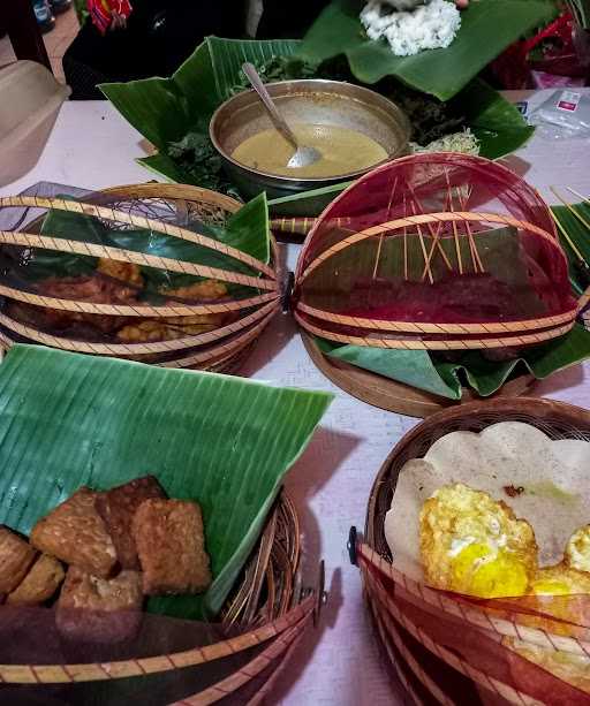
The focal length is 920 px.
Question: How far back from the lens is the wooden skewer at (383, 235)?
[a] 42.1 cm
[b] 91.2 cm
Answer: b

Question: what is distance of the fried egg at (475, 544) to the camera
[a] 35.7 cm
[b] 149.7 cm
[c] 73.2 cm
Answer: c

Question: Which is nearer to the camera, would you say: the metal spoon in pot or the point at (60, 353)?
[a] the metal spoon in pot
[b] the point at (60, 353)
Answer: b

